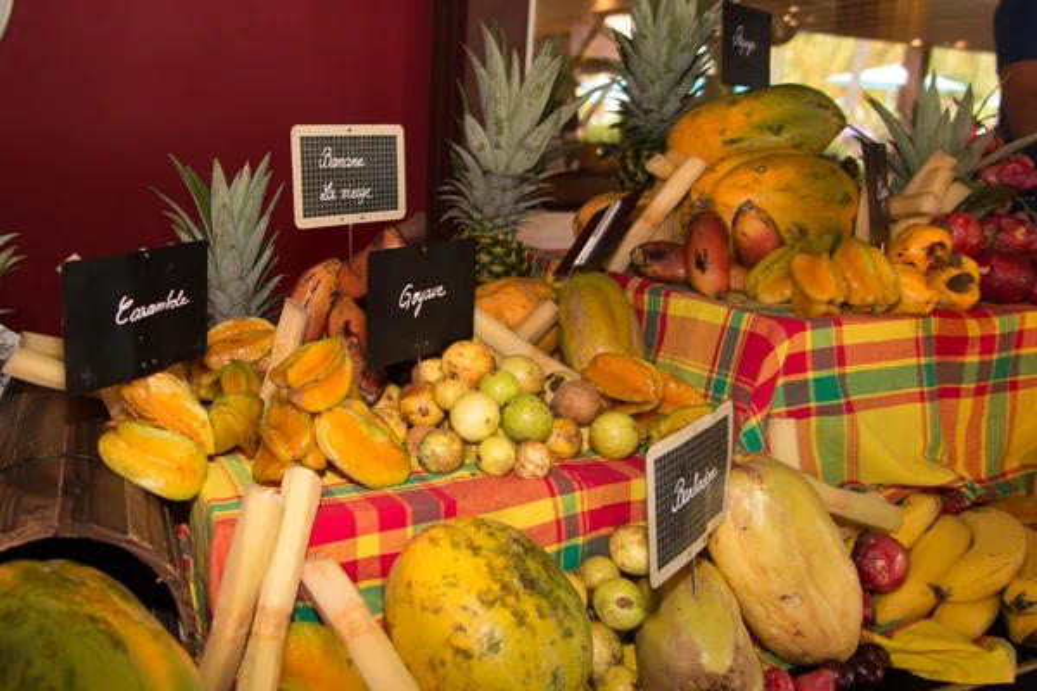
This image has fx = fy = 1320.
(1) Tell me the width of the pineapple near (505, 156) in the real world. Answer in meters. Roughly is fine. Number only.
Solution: 0.12
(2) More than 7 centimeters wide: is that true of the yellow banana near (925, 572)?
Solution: no
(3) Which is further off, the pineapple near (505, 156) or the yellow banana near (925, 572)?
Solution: pineapple
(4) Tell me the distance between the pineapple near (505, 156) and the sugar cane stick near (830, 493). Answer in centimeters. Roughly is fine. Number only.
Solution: 63
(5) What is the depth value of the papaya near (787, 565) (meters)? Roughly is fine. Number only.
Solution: 1.23
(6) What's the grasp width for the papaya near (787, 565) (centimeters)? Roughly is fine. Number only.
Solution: 11
